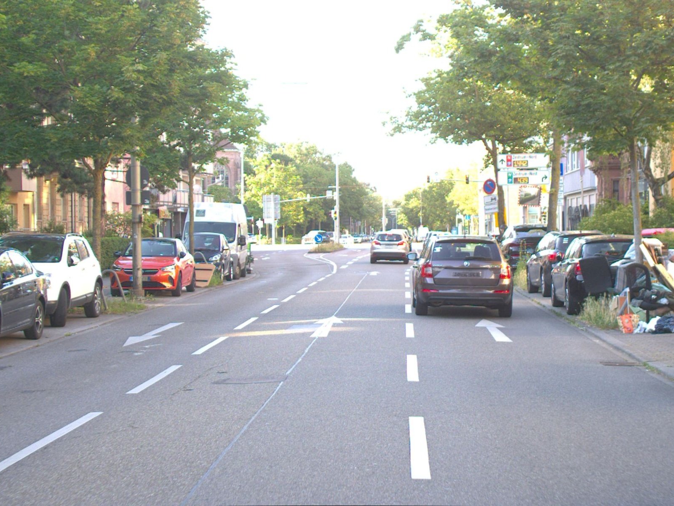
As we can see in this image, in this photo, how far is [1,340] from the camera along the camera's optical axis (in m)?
19.6

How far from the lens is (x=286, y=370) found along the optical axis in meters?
16.0

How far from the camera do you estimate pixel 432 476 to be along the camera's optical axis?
9118mm

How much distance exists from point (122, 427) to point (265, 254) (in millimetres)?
48351

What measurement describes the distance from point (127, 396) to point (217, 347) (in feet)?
18.0

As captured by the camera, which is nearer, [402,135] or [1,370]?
[1,370]

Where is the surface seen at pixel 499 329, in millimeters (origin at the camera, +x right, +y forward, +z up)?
(2573, 22873, -1198)

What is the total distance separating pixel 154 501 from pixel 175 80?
65.3 ft

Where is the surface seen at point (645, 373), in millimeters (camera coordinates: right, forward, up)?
(3525, 16505, -1364)

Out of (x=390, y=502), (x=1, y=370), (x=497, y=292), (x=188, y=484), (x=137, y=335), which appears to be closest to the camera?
(x=390, y=502)

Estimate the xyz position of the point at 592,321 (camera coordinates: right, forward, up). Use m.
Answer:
(4.36, 24.66, -1.16)

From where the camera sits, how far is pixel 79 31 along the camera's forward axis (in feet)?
91.8

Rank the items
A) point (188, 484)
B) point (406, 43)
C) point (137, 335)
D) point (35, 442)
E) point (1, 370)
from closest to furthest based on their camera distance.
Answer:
1. point (188, 484)
2. point (35, 442)
3. point (1, 370)
4. point (137, 335)
5. point (406, 43)

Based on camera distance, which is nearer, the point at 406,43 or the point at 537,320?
the point at 537,320

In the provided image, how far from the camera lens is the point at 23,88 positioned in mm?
28011

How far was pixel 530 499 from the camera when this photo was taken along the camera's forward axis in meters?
8.40

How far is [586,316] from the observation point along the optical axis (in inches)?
1028

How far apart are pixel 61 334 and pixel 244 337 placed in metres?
3.65

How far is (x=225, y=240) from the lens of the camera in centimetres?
4703

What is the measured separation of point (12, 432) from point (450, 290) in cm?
1379

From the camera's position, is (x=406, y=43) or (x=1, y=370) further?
(x=406, y=43)

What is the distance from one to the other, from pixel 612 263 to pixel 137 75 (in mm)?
9546

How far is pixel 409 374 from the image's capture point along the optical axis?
1579 cm
